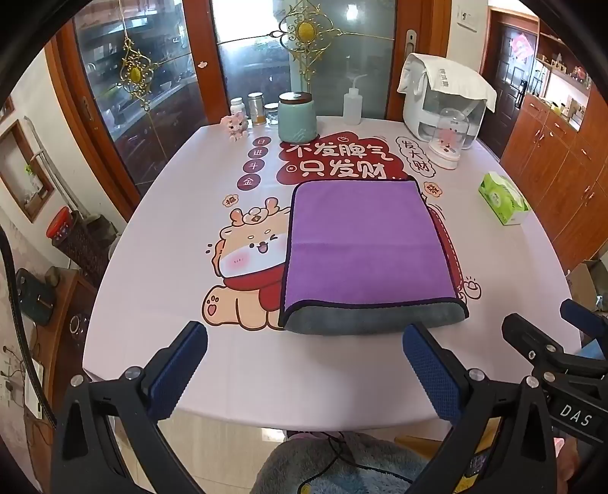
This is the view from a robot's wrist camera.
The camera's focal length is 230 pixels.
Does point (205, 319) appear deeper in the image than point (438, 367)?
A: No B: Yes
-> B
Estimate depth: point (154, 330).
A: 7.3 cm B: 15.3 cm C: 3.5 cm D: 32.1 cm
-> D
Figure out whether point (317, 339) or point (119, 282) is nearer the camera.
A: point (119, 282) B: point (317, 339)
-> B
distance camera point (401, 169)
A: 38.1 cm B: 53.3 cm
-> B
